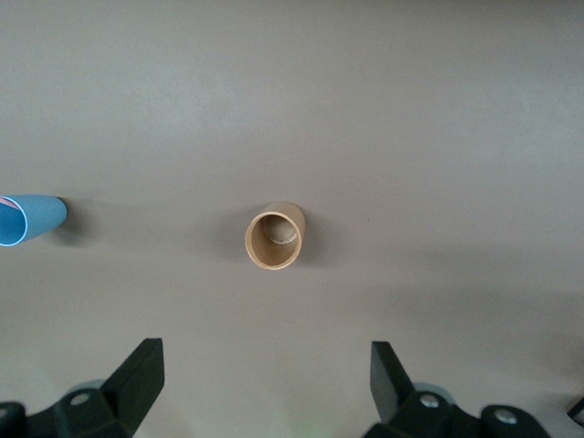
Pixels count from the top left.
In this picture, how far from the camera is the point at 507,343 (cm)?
63 centimeters.
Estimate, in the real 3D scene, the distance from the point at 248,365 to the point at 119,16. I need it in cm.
65 centimeters.
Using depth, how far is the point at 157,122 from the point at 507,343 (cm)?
73 centimeters.
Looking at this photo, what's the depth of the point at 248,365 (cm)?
68 centimeters.
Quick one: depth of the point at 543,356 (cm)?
63 centimeters.
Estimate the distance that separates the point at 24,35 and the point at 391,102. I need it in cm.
62 centimeters.
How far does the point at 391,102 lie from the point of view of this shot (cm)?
56 centimeters.
